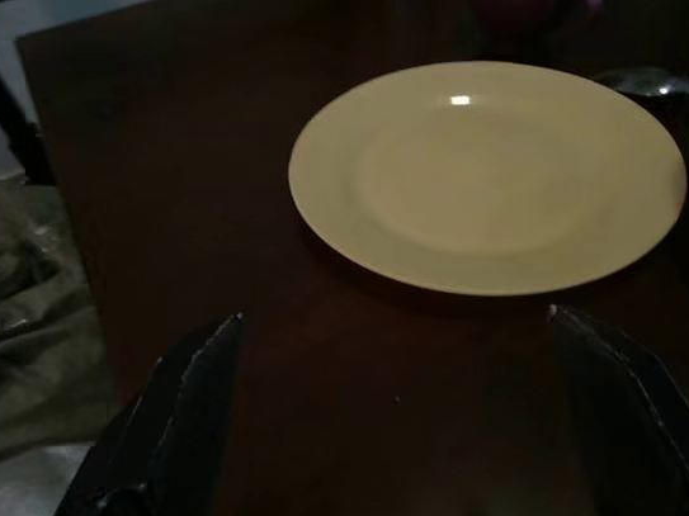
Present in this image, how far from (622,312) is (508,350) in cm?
5.6

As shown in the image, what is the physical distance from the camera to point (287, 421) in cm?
20.8

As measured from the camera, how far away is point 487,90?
0.341 m

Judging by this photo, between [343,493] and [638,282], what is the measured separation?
164mm

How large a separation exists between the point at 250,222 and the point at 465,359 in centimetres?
14.2

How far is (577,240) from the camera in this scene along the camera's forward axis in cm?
25.3

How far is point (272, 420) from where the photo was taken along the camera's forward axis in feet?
0.686

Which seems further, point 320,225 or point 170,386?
point 320,225

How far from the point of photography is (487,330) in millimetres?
227

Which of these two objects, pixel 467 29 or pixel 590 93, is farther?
pixel 467 29

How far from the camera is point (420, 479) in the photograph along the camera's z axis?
0.609ft

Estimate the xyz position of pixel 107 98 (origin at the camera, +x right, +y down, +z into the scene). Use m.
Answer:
(-0.188, -0.127, 0.414)

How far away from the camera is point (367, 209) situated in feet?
0.923

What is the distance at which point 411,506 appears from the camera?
0.180m

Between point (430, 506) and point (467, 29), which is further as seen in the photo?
point (467, 29)

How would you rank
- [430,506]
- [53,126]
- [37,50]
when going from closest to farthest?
[430,506], [53,126], [37,50]

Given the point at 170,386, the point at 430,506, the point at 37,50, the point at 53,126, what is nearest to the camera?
the point at 170,386

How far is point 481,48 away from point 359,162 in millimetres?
175

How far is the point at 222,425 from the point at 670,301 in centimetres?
21.6

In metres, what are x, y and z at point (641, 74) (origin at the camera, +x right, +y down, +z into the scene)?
(0.201, -0.125, 0.348)

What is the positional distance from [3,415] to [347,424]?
65.2 centimetres

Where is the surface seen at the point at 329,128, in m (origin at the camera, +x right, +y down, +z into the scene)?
(-0.010, -0.079, 0.319)

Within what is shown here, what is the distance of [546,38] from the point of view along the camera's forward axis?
0.376m
